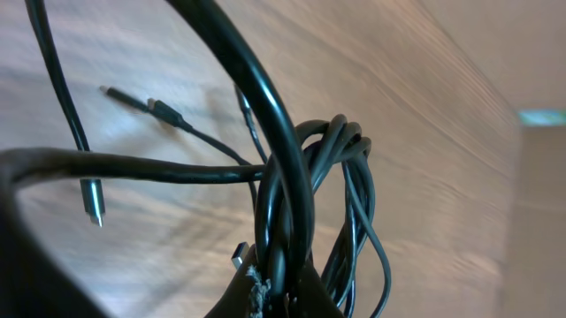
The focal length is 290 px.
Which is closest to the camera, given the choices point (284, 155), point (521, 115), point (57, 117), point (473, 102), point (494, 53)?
point (284, 155)

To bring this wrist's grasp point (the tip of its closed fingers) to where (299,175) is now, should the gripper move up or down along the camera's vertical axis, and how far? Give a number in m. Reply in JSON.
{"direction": "up", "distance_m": 0.030}

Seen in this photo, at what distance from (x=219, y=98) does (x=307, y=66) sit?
0.12 meters

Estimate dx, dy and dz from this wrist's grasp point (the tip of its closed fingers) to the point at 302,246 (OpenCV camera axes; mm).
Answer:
(6, -10, -17)

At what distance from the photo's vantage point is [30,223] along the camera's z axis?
19.4 cm

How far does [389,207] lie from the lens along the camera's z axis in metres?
0.43

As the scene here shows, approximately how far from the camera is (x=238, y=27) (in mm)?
277

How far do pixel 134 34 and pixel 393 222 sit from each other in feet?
1.33

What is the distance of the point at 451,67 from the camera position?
0.52 meters

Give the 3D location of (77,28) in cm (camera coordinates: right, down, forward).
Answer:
(-14.9, -9.4, 20.5)

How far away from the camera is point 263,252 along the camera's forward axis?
0.08 m

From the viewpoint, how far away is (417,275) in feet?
1.59

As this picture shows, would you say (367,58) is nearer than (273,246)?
No

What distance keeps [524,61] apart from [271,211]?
67.2cm

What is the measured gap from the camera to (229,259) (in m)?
0.28

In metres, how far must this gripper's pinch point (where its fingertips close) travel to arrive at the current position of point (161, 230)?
0.18

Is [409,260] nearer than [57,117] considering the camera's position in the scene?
No

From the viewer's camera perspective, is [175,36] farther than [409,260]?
No

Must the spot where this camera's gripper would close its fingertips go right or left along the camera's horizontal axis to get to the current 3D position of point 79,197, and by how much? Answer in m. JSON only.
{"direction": "left", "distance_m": 0.150}

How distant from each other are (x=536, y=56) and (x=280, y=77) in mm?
513

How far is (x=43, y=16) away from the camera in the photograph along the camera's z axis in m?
0.19

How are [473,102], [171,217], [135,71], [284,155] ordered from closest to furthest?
[284,155], [135,71], [171,217], [473,102]

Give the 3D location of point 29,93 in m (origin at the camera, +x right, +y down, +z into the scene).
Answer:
(-0.171, -0.045, 0.191)

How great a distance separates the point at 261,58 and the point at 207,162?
11.9cm

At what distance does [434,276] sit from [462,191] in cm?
17.7

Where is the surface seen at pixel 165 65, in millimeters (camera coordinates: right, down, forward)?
(-99, -79, 240)

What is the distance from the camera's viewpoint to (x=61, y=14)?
0.653ft
